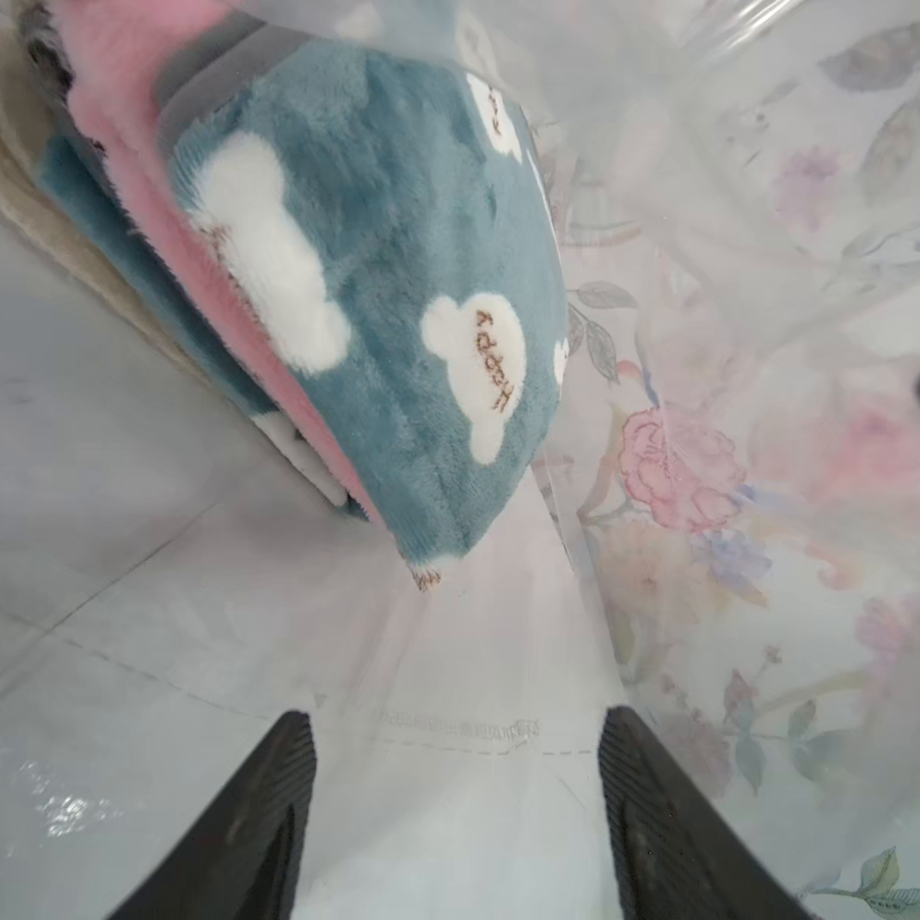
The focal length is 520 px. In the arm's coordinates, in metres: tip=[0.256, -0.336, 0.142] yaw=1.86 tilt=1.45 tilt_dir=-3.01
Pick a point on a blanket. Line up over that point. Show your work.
Blanket: pixel (370, 277)
Where the gripper would land: (93, 872)
Offset right in the picture: about -0.047 m, ignoring height (the point only appears right of the landing spot because of the viewpoint)
Offset up in the picture: about 0.119 m
Picture right, in the arm's axes = (cos(yaw), sin(yaw)) = (cos(1.86), sin(1.86)) = (-0.285, 0.958)
Picture up, in the arm's axes = (-sin(yaw), cos(yaw)) = (-0.958, -0.285)
Move = offset right * picture right + offset up * picture up = -0.047 * (-0.285, 0.958) + 0.119 * (-0.958, -0.285) = (-0.101, -0.079) m
New position = tip + move = (0.256, -0.336) + (-0.101, -0.079) = (0.155, -0.415) m
Length of the move = sqrt((-0.101)^2 + (-0.079)^2) = 0.128 m
Lined up before moving (within 0.02 m)? 0.128 >= 0.02, so no
